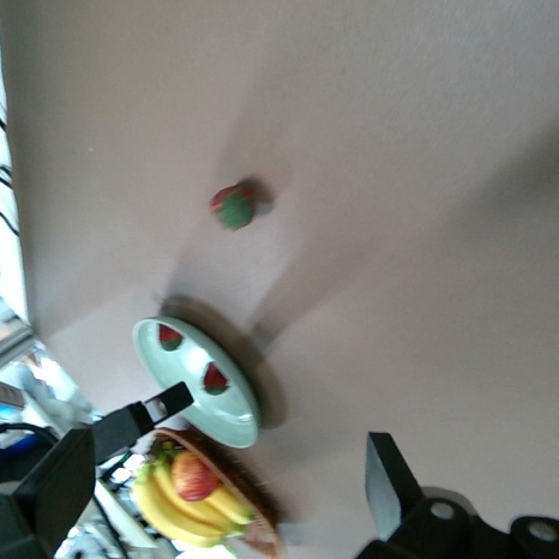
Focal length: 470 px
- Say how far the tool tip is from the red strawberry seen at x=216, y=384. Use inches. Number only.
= 14.1
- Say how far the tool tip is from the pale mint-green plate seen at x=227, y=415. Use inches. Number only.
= 16.5
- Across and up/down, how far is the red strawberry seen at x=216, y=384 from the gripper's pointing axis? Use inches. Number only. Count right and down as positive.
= -1.6, 4.1
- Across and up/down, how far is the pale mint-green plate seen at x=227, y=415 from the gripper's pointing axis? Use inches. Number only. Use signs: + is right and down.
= -1.3, 6.3
